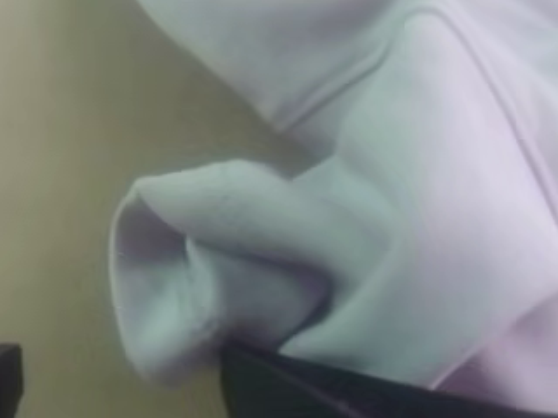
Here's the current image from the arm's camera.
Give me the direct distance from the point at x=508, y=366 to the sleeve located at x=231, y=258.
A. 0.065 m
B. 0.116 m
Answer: A.
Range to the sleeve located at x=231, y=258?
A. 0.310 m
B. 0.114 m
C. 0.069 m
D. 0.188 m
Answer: B.
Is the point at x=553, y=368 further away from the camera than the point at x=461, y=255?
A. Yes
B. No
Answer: A.
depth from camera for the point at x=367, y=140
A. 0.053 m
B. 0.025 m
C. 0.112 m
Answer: C.
